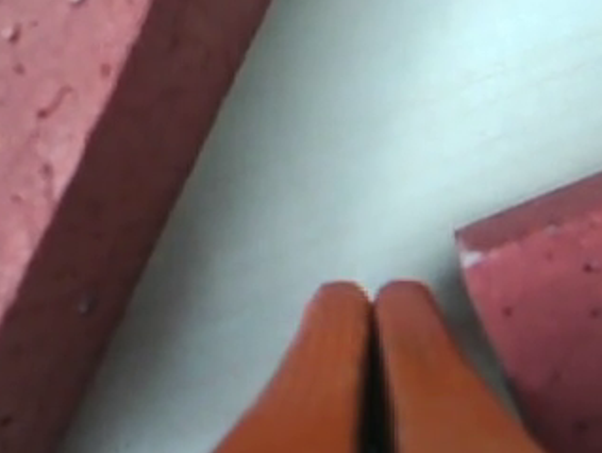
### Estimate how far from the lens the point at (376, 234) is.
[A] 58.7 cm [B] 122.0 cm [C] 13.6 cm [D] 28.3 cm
[C] 13.6 cm

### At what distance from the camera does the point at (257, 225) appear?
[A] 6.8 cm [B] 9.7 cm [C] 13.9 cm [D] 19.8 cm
[C] 13.9 cm

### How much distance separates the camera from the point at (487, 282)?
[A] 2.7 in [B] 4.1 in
[B] 4.1 in

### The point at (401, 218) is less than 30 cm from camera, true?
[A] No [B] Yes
[B] Yes

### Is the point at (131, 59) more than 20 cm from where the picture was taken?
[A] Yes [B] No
[B] No

